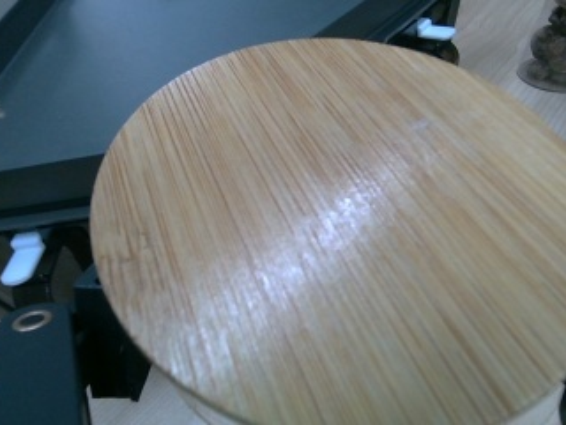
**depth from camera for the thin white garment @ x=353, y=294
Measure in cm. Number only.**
not visible

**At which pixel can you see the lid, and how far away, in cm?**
x=349, y=231, 6.9 cm

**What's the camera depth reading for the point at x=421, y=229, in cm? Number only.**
7.0

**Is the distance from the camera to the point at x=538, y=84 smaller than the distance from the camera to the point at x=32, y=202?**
nope

